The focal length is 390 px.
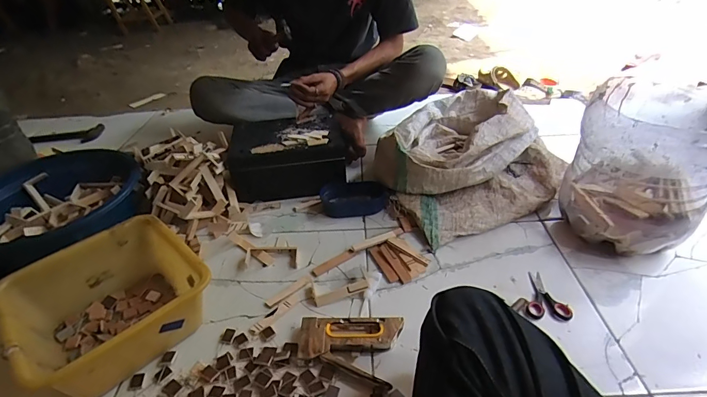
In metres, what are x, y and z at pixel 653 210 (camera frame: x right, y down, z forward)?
(0.531, 0.021, 0.696)

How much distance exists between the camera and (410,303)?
716mm

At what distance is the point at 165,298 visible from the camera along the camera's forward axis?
2.408 ft

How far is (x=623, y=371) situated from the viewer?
59.8 centimetres

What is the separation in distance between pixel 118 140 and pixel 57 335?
898 millimetres

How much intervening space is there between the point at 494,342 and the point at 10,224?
0.985 meters

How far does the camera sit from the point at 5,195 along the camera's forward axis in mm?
859

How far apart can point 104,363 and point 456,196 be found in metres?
0.733

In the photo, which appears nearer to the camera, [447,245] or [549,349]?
[549,349]

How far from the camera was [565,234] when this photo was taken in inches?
35.22

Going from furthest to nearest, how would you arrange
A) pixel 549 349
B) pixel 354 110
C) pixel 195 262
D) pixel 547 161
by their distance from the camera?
pixel 354 110 → pixel 547 161 → pixel 195 262 → pixel 549 349

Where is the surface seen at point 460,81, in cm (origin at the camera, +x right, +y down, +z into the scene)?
(44.7, -49.3, 165.3)

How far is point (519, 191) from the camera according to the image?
0.915 m

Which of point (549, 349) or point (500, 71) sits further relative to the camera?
point (500, 71)

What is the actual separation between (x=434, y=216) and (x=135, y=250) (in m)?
0.610

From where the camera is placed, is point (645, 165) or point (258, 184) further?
point (258, 184)

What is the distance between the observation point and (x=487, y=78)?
1.670m

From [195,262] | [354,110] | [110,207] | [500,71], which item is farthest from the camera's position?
[500,71]

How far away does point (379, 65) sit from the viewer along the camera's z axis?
3.565 feet

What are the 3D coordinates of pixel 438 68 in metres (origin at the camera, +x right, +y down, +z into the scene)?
(0.220, -0.337, 1.022)

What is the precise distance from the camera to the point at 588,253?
2.613ft

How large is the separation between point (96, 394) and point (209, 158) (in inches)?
19.39

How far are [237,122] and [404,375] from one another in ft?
2.502
